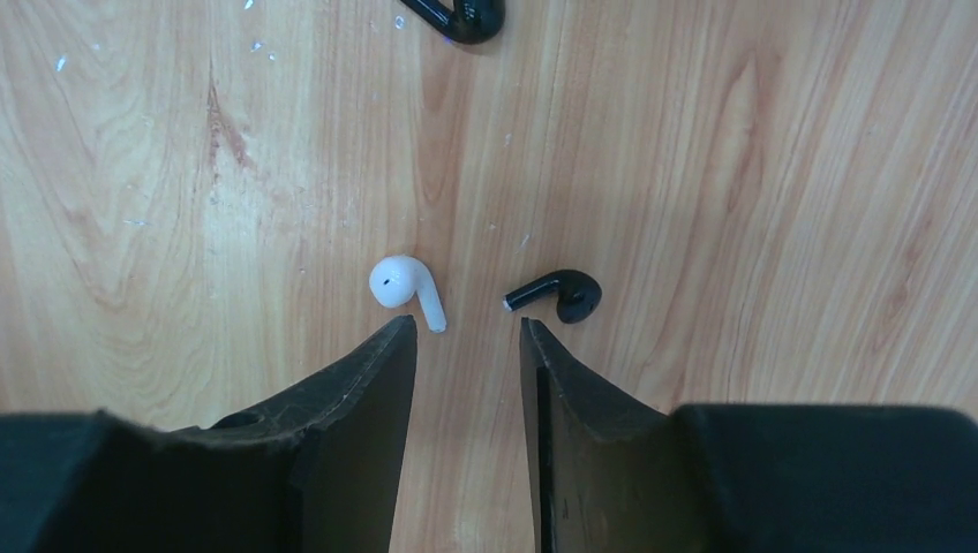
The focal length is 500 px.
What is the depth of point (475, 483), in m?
0.197
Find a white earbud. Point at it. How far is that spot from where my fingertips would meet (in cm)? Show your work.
Where the fingertips would meet: pixel (464, 333), depth ≈ 14.9 cm
White earbud: pixel (398, 275), depth ≈ 15.9 cm
Ahead = object depth − fingertip depth = 15.9 − 14.9 = 1.0 cm
Right of the fingertips ≈ -2.2 cm
Down from the fingertips ≈ -1.7 cm
Distance = √(ahead² + right² + down²) = √(1.0² + (-2.2)² + (-1.7)²) = 3.0 cm
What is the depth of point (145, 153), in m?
0.144
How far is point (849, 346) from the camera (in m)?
0.190
